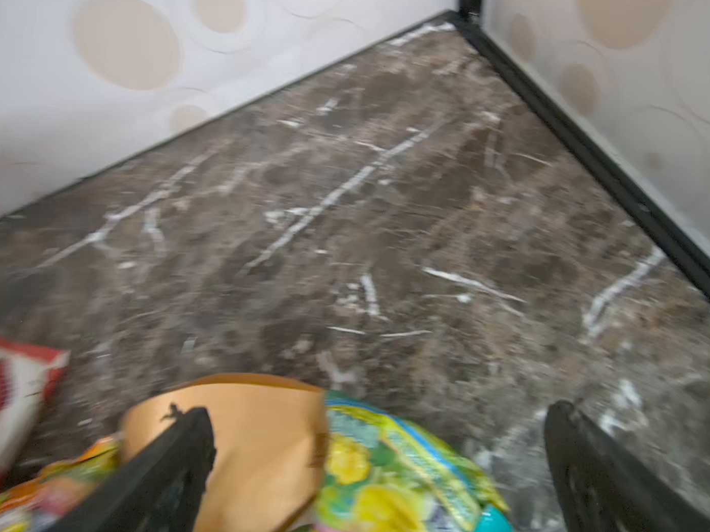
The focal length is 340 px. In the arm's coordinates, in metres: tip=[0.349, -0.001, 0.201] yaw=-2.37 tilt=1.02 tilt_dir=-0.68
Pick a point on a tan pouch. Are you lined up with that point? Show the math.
Tan pouch: at (263, 443)
Spot straight below the gripper: (425, 434)
Gap right in the image ≈ -0.095 m
Gap up in the image ≈ -0.004 m
Image right, in the arm's axes = (cos(yaw), sin(yaw)) = (cos(-2.37), sin(-2.37)) = (-0.717, -0.697)
Image up, in the arm's axes = (-sin(yaw), cos(yaw)) = (0.697, -0.717)
Move = gap right · image right + gap up · image up = -0.095 · (-0.717, -0.697) + (-0.004) · (0.697, -0.717) = (0.065, 0.069) m
Goal = tip + move = (0.349, -0.001) + (0.065, 0.069) = (0.414, 0.068) m
Distance to move = √(0.065² + 0.069²) = 0.095 m
Lined up (within 0.02 m)? 0.095 ≥ 0.02, so no
